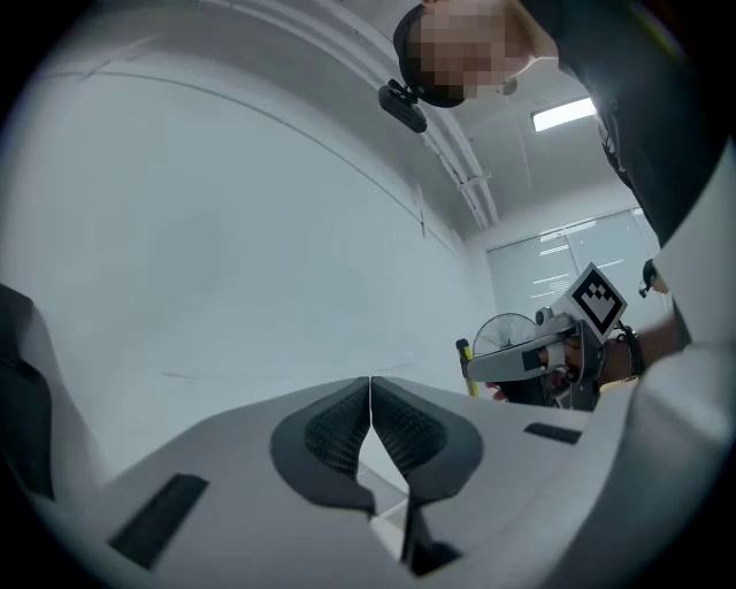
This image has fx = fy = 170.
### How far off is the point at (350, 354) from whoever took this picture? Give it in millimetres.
It's about 625 mm away.

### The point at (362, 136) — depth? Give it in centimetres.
99.0 cm.

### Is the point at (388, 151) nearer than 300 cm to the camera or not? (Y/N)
Y.

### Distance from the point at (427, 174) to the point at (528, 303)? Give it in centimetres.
About 202.7 cm.

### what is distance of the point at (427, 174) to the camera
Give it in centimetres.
Roughly 166.6 cm.

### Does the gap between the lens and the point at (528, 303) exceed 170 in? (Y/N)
N.

